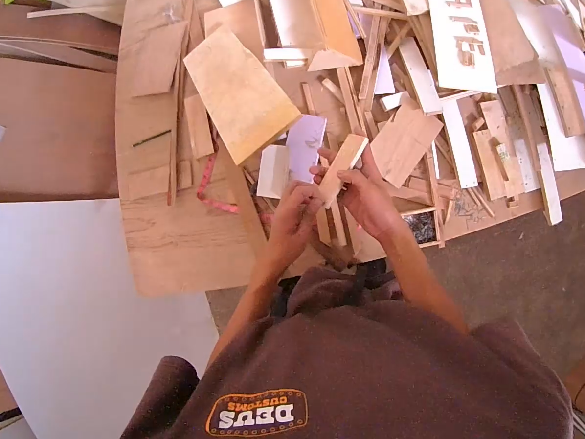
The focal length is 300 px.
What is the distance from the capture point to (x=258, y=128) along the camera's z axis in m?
0.60

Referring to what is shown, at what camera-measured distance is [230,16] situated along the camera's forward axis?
0.72m

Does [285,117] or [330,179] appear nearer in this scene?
[330,179]

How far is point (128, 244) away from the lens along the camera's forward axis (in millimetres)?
845

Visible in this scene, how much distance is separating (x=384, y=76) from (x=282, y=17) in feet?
1.02

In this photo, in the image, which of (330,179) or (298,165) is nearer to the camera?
(330,179)

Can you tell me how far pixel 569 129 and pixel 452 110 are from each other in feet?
1.22

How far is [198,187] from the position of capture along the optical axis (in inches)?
31.25

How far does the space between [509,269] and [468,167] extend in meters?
1.24

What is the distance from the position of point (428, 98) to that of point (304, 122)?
324mm

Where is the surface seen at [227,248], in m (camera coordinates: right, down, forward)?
(-0.173, 0.079, 0.783)

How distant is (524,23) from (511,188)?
549mm

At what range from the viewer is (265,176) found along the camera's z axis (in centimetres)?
72.8

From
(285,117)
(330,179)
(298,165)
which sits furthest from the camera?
(298,165)

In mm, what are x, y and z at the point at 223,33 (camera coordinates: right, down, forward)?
(-208, -513, 715)

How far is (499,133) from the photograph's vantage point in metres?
0.66

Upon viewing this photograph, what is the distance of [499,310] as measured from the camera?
1542 millimetres

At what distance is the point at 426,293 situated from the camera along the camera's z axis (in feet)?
1.45

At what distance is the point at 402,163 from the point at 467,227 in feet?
0.85

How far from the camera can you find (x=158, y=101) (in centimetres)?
80.2

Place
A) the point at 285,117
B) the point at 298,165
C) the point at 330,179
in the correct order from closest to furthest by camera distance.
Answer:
the point at 330,179
the point at 285,117
the point at 298,165

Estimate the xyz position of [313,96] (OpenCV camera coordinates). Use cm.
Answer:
(5.4, -32.8, 75.4)
